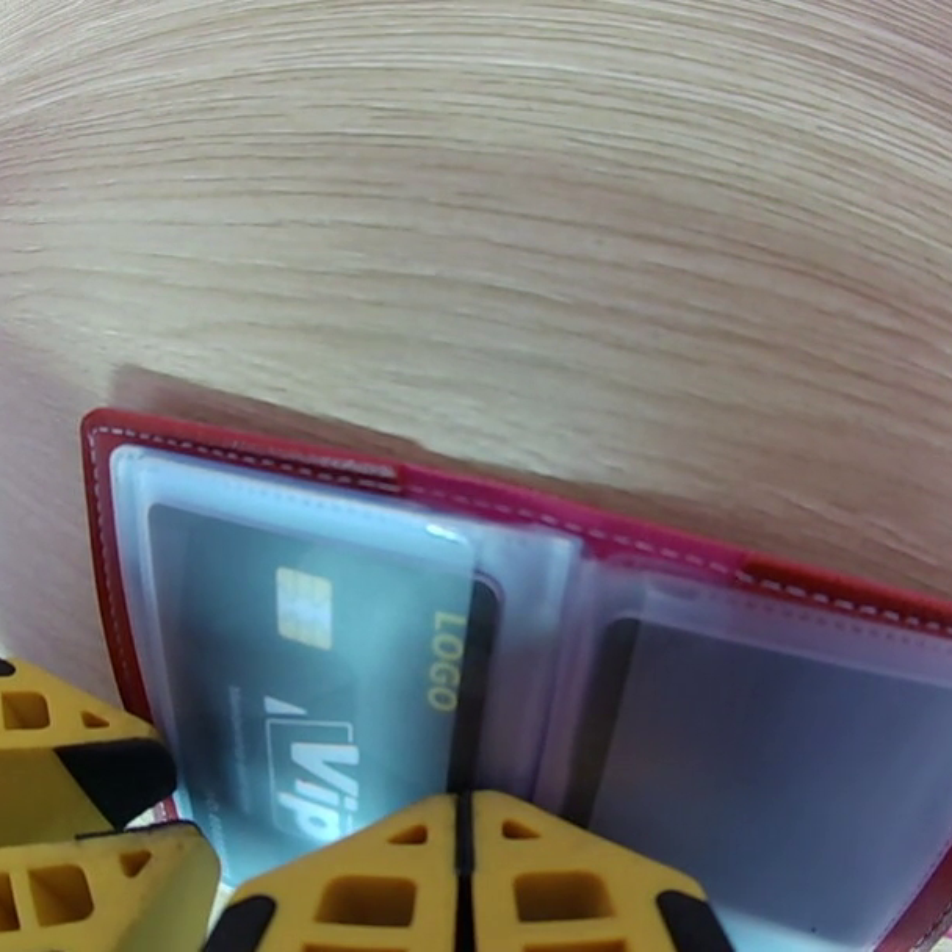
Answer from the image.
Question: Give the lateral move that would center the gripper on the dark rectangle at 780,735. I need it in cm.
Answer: right: 3.6

